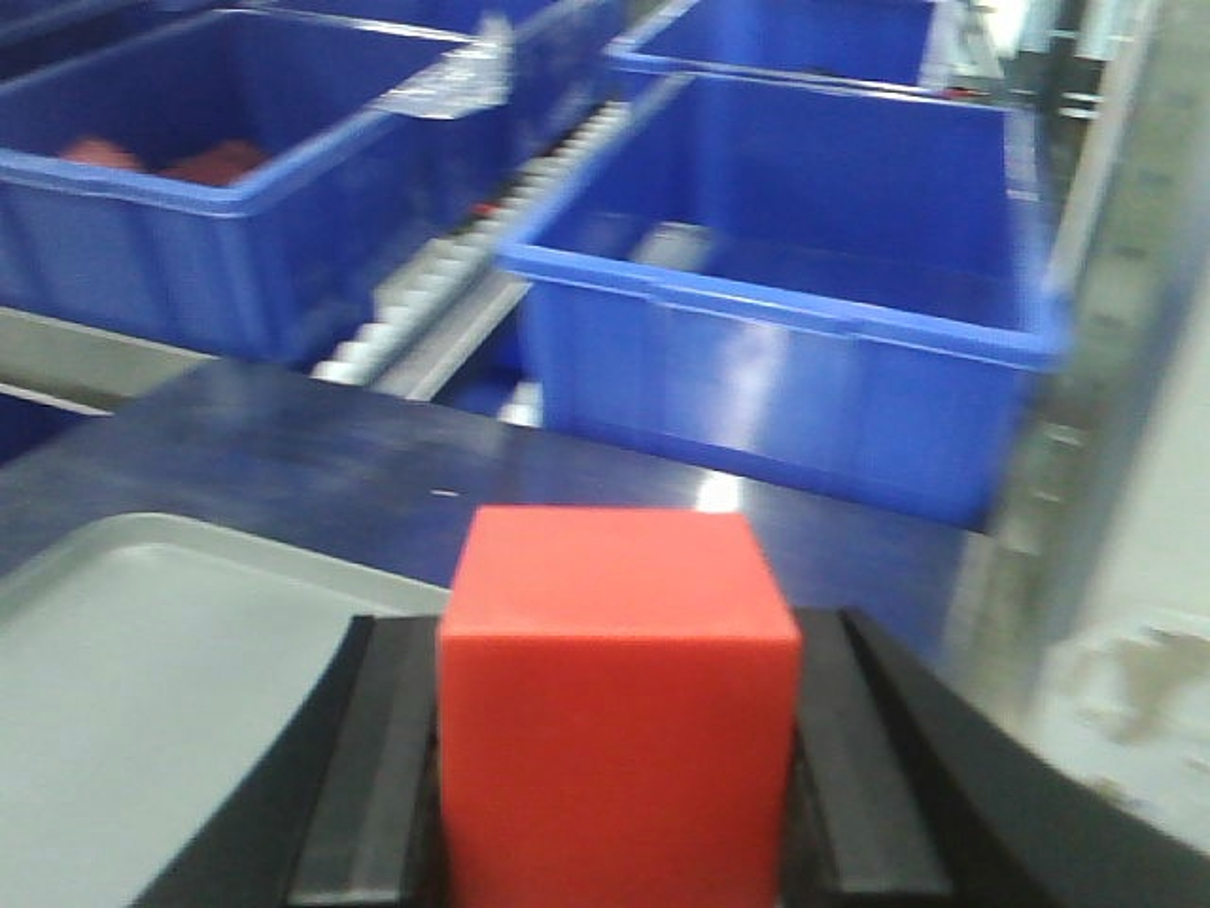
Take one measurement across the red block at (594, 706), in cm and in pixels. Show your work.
Real size ≈ 3.4 cm
Edge pixels: (439, 706), (795, 706)
Size in the image = 795 - 439 = 356 px
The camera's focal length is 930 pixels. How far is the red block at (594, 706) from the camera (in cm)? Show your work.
Depth = focal length × real size / size in the image = 930 × 3.4 / 356 = 8.9 cm
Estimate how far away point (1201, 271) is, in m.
0.732
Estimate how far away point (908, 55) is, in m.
1.283
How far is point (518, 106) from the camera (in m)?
1.073
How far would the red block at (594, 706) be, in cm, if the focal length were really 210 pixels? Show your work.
Depth = focal length × real size / size in the image = 210 × 3.4 / 356 = 2.0 cm
